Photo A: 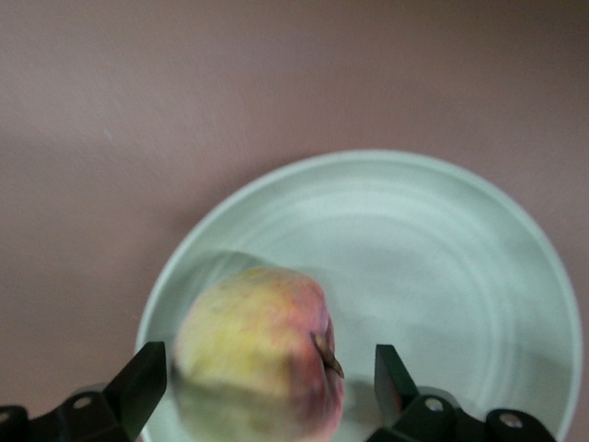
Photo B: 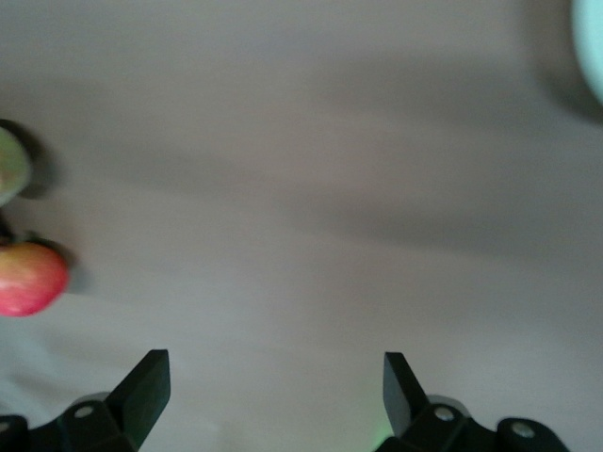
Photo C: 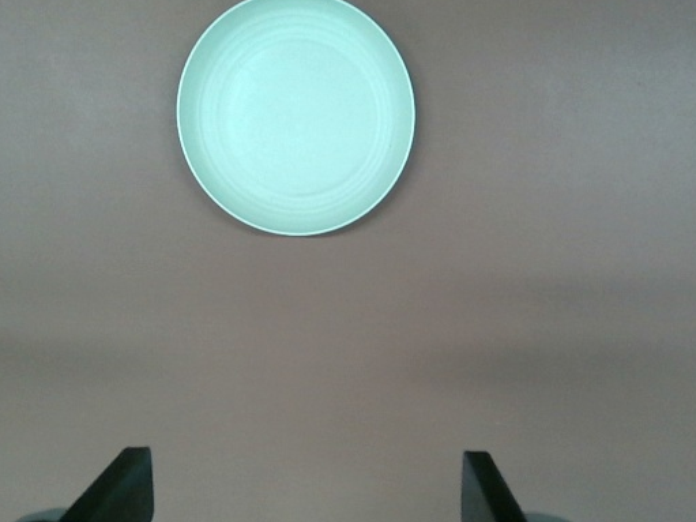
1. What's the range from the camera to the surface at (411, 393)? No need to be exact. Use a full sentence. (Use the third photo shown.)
Seen from the camera, the surface at (411, 393) lies at a depth of 573 mm.
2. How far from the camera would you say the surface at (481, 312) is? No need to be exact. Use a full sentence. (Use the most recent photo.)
From the lens, the surface at (481, 312) is about 558 mm away.
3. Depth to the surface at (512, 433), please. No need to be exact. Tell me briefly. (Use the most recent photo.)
The surface at (512, 433) sits 581 mm from the camera.
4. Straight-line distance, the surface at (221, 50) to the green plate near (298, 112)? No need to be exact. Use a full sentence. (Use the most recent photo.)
The surface at (221, 50) and the green plate near (298, 112) are 91 mm apart.
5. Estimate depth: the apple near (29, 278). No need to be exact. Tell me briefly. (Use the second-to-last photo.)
The depth of the apple near (29, 278) is 366 mm.
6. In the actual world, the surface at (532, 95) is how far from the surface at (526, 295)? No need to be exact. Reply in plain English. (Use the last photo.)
Straight-line distance, the surface at (532, 95) to the surface at (526, 295): 204 mm.
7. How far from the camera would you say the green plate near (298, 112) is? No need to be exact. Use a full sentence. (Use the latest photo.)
The image puts the green plate near (298, 112) at a depth of 519 mm.
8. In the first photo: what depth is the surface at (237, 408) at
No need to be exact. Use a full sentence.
Seen from the camera, the surface at (237, 408) lies at a depth of 135 mm.
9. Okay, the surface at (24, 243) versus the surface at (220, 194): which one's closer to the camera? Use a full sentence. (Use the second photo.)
In the depth comparison of the surface at (24, 243) and the surface at (220, 194), the closer one is the surface at (220, 194).
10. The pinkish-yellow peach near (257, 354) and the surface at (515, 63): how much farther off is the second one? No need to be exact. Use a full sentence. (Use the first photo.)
Seen from the camera, the surface at (515, 63) lies further off than the pinkish-yellow peach near (257, 354) by about 60 mm.
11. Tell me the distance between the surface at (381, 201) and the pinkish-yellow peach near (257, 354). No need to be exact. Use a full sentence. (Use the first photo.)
The direct distance between the surface at (381, 201) and the pinkish-yellow peach near (257, 354) works out to 102 mm.
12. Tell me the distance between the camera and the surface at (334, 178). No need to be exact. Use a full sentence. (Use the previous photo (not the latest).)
The range from the camera to the surface at (334, 178) is 304 mm.
